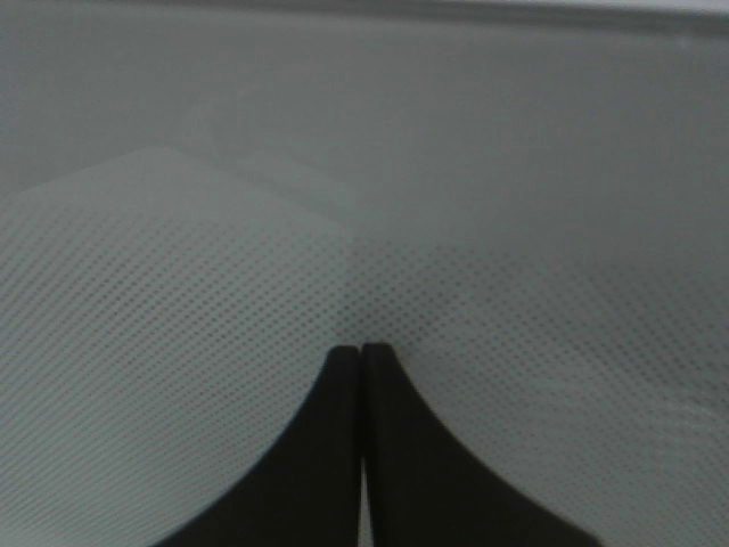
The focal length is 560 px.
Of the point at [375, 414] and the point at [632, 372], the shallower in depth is the point at [375, 414].
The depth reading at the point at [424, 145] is 13 centimetres.
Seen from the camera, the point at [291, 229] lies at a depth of 14 centimetres.
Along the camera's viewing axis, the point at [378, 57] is 12 centimetres out.
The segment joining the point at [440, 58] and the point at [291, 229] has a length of 5 centimetres.
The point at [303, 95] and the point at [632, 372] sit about 10 centimetres from each other.
